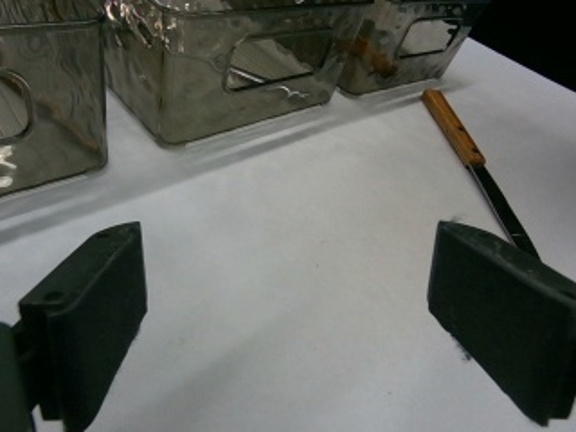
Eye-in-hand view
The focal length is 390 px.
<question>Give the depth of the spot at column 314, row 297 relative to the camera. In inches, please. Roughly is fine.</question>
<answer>That's 7 inches.</answer>
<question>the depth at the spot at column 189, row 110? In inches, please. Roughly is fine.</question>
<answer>8 inches or so.</answer>
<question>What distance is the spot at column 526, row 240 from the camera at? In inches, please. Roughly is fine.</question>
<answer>Its depth is about 10 inches.</answer>
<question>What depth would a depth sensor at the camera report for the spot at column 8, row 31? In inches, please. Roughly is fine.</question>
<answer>Maybe 5 inches.</answer>
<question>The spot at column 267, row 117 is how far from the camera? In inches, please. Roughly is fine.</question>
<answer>I'd estimate 10 inches.</answer>
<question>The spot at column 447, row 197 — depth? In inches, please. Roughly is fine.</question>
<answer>Somewhere near 10 inches.</answer>
